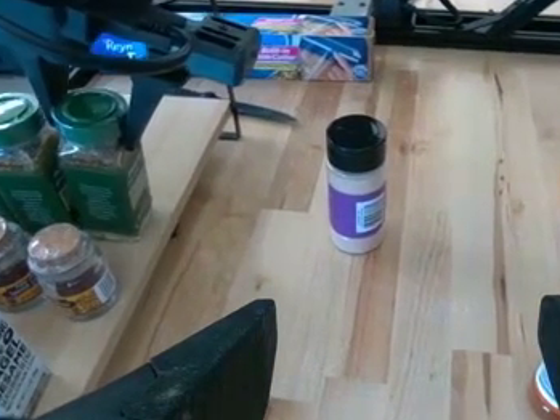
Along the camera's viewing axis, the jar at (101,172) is 14.3 inches out.
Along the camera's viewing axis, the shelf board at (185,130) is 20.4 inches out.
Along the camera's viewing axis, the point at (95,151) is 14.1 inches out.
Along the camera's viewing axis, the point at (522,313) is 14.9 inches out.
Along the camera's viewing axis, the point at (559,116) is 21.9 inches out.
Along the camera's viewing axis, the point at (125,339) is 16.0 inches out.
